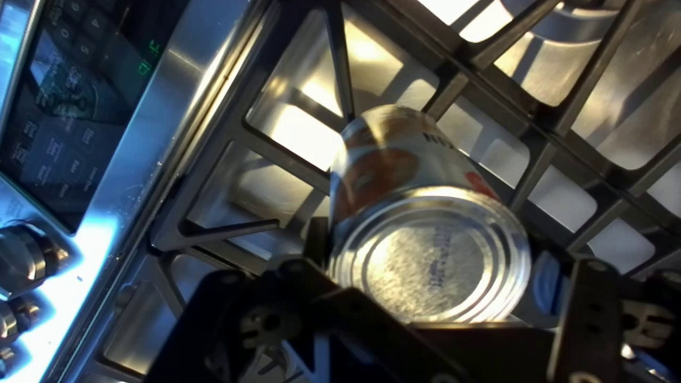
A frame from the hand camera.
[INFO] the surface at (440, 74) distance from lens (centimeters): 24.3
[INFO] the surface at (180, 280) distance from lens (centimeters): 31.1
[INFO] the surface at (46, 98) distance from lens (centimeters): 26.8
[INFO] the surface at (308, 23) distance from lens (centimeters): 21.9
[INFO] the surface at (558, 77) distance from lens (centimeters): 30.3
